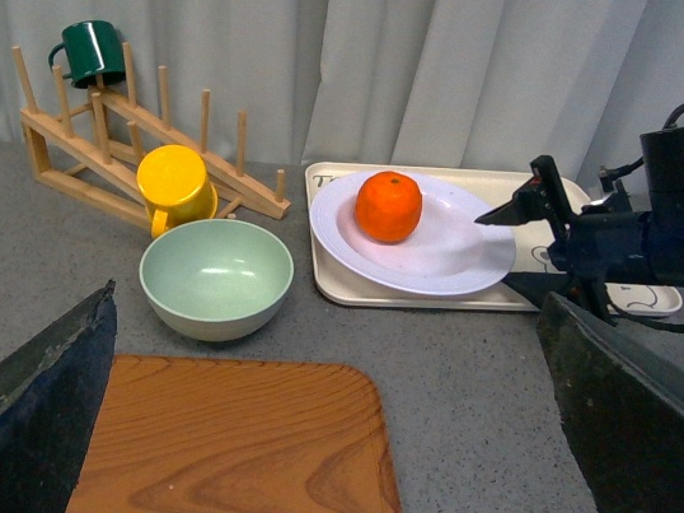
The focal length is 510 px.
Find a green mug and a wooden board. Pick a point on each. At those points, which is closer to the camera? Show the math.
Green mug: pixel (93, 47), depth ~ 65.3 cm
Wooden board: pixel (240, 438), depth ~ 37.5 cm
Comparison: 37.5 < 65.3
Answer: wooden board
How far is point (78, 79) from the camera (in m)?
0.66
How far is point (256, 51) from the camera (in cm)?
65.4
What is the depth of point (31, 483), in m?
0.07
